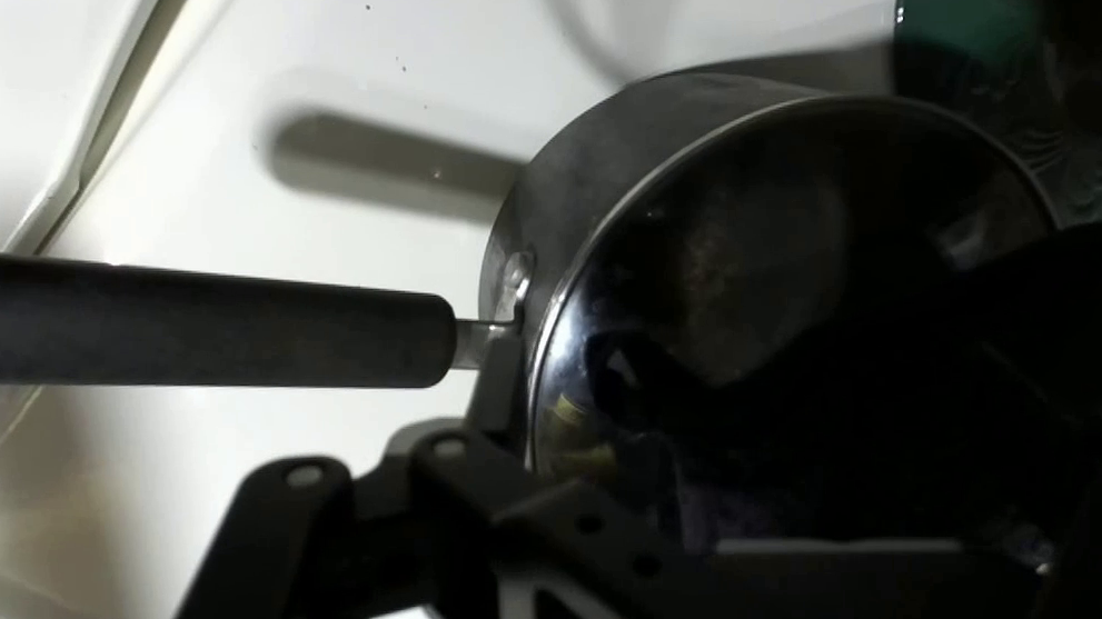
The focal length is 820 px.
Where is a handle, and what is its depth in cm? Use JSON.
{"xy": [16, 320], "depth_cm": 16.8}
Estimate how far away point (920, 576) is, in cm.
9.1
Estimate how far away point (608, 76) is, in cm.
33.3
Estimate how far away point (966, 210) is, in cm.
27.7
